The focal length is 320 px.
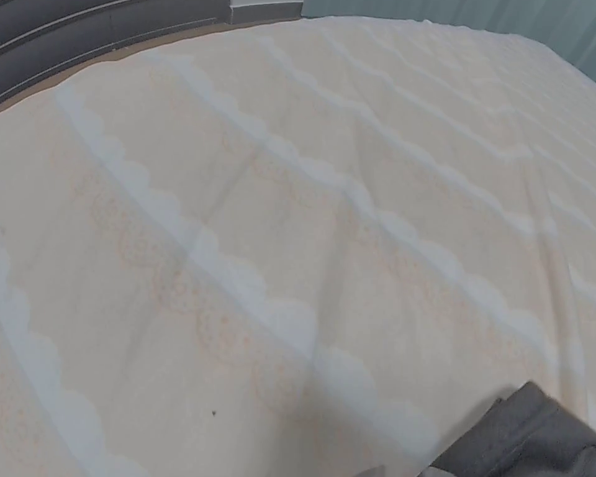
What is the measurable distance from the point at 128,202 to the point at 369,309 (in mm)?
120

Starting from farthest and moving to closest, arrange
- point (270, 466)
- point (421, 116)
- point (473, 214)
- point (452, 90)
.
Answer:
point (452, 90)
point (421, 116)
point (473, 214)
point (270, 466)

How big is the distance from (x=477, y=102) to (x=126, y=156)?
0.309 meters

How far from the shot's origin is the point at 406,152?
20.7cm

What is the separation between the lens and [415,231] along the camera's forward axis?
0.157 metres

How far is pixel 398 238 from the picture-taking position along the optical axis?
152mm

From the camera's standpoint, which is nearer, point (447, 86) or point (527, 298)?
point (527, 298)

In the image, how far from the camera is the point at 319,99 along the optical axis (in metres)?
0.238

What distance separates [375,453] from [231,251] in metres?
0.096

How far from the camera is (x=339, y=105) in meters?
0.235

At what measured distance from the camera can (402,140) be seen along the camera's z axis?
217 mm

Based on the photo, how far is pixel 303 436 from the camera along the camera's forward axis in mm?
92

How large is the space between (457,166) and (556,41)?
140.0 centimetres

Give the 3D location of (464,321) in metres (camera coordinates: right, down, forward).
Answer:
(0.071, 0.035, 0.123)

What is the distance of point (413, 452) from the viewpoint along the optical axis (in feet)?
0.288

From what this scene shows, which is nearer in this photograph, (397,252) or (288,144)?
(397,252)

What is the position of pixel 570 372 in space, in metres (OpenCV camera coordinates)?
(0.125, 0.059, 0.105)

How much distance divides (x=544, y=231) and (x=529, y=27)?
4.761ft

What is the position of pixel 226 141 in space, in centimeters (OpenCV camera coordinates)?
(-4.2, -5.4, 19.0)

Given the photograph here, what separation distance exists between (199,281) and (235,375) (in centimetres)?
4.1

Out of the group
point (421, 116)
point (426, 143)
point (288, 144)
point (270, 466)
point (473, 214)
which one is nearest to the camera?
point (270, 466)

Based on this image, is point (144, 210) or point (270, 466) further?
point (144, 210)

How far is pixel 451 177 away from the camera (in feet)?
0.642
